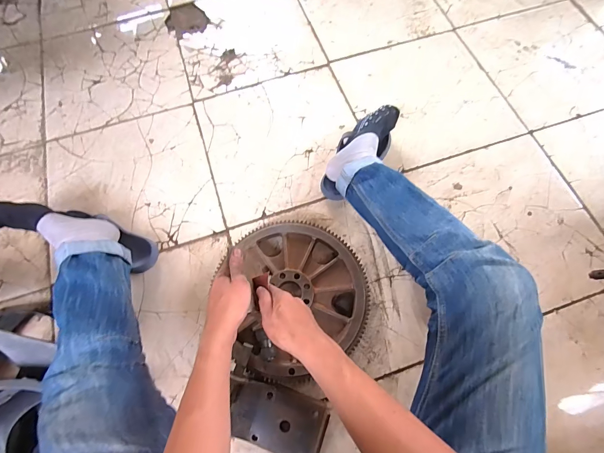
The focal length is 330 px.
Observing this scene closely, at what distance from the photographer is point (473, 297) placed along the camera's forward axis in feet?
1.459

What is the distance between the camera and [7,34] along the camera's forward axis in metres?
1.008

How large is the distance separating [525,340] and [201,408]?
1.270ft

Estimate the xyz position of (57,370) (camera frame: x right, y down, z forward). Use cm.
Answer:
(-34.1, 20.1, 45.5)

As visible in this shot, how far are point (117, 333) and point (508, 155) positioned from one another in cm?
91.9

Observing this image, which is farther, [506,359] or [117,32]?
[117,32]

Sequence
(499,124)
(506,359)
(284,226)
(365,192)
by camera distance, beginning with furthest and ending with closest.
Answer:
(499,124), (284,226), (365,192), (506,359)

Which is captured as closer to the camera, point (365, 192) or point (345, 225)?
point (365, 192)

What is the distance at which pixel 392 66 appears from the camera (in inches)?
36.27

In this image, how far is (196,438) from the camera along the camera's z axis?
306 millimetres

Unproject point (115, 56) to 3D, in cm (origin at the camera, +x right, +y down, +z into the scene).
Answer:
(-55.2, -50.4, 96.6)

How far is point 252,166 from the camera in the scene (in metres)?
0.823

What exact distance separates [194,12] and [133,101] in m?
0.369

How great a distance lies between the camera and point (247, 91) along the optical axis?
0.908 m

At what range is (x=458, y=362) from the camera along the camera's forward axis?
418 millimetres

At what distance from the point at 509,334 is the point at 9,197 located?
3.512 ft

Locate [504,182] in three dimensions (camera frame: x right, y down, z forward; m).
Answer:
(0.488, -0.106, 0.785)

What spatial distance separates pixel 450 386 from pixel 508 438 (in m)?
0.072

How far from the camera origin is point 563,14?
3.161 feet

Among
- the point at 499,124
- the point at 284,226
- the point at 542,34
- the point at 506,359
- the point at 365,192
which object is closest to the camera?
the point at 506,359

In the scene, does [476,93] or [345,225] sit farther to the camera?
[476,93]

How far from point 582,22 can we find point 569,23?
0.043 meters

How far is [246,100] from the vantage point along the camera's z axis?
89.7 cm
